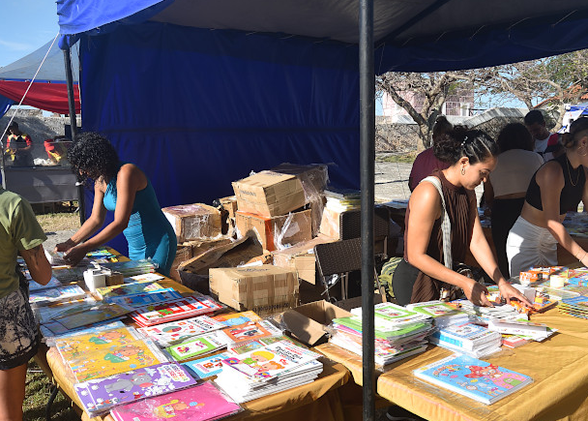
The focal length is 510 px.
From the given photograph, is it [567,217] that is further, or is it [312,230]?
[312,230]

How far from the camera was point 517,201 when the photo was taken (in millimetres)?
4046

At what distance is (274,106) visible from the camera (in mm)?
6499

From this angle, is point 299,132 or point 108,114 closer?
point 108,114

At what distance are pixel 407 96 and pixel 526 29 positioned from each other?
83.9 feet

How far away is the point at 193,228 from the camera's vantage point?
547cm

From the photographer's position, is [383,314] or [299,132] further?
[299,132]

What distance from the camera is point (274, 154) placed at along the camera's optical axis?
21.6ft

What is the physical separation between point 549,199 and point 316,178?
3.07 metres

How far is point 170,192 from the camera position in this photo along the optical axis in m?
5.92

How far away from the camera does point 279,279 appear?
12.5ft

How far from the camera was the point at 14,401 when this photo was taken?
2.35 meters

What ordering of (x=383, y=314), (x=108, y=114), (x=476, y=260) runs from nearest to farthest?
(x=383, y=314) → (x=476, y=260) → (x=108, y=114)

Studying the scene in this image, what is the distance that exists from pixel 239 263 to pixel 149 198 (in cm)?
187

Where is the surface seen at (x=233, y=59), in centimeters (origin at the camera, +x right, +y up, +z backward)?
(-64, 170, -609)

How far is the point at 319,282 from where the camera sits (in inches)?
178

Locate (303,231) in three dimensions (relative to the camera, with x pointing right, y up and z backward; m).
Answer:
(0.12, -0.23, -5.45)

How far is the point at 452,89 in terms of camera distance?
20.7 metres

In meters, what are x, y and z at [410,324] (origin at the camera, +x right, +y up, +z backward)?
(0.49, -0.48, -2.07)

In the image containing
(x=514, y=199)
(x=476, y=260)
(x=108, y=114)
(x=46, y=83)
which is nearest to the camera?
(x=476, y=260)

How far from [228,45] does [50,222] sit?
18.7 ft

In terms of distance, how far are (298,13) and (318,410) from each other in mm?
4416

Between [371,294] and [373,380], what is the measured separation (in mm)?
333
